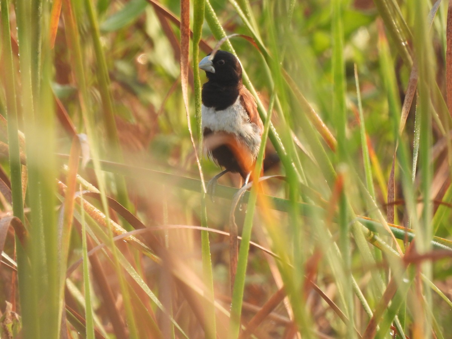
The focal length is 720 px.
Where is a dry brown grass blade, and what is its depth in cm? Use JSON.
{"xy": [70, 192], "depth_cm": 45.6}
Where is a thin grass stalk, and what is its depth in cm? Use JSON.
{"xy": [364, 139], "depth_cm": 49.8}
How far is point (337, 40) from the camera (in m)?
0.47
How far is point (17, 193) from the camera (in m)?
0.46
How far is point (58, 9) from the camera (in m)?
0.49
